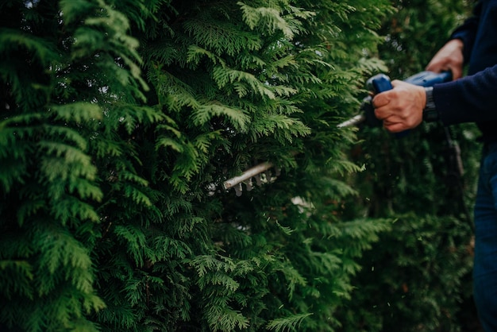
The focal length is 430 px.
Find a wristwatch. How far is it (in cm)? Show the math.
Position in the image: (429, 106)
Edge pixels: (429, 86), (430, 121)
Size in the image = sqrt((430 - 429)**2 + (121 - 86)**2) = 35 px
True size ~ 6.1 cm
Distance = focal length * true size / size in the image = 430 * 6.1 / 35 = 74.9 cm
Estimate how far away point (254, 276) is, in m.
0.682
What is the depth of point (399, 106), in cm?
72.7
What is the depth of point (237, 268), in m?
0.661
